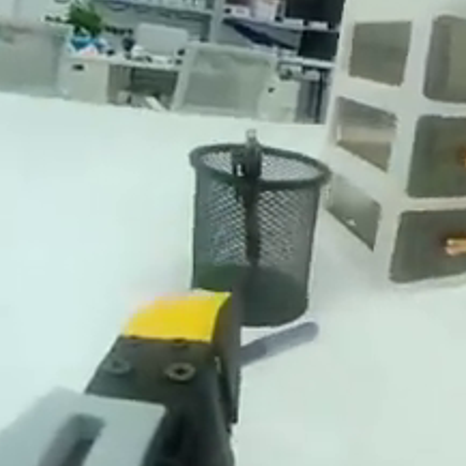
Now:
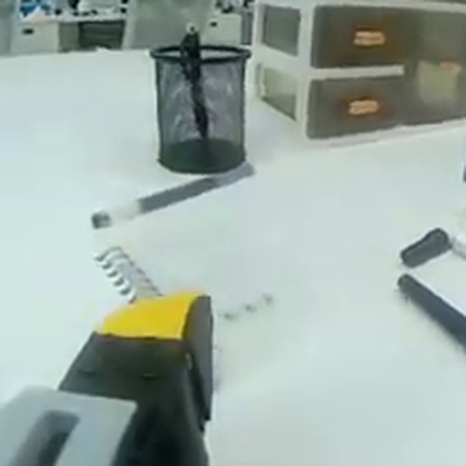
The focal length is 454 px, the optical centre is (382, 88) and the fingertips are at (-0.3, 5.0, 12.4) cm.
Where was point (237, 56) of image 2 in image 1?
[310, 178]
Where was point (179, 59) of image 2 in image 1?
[231, 176]
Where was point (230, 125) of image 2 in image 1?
[291, 262]
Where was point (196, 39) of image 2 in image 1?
[256, 148]
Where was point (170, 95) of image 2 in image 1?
[213, 207]
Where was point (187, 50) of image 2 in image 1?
[244, 167]
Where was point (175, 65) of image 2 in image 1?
[224, 180]
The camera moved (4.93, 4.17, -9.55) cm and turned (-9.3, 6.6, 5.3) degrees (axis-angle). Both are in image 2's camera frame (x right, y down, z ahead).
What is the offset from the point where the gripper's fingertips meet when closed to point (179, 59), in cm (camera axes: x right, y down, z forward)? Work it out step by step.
In image 1: (231, 176)
Lens distortion: too large to triangulate
Depth ≈ 32.3 cm
Right of the camera ≈ -15.6 cm
Down from the camera ≈ -2.2 cm
Offset = (right, down, depth) - fingertips = (-15.6, -2.2, 32.3) - (-0.3, 5.0, 12.4) = (-15.3, -7.2, 19.9) cm
Between the fingers? no
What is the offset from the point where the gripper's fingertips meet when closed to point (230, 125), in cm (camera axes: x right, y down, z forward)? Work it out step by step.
In image 1: (291, 262)
Lens distortion: too large to triangulate
Depth ≈ 35.6 cm
Right of the camera ≈ -12.4 cm
Down from the camera ≈ 3.1 cm
Offset = (right, down, depth) - fingertips = (-12.4, 3.1, 35.6) - (-0.3, 5.0, 12.4) = (-12.1, -1.9, 23.2) cm
Between the fingers? no
